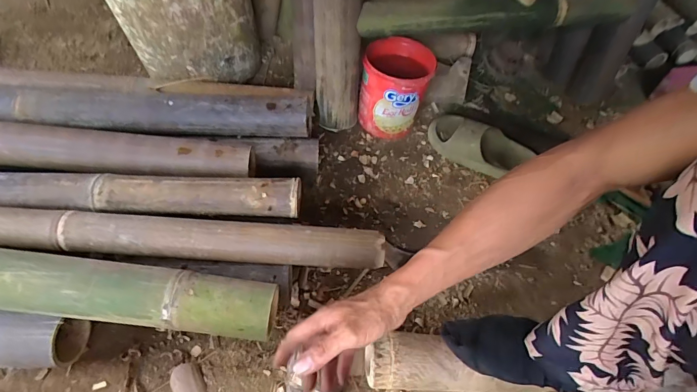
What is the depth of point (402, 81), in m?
0.746
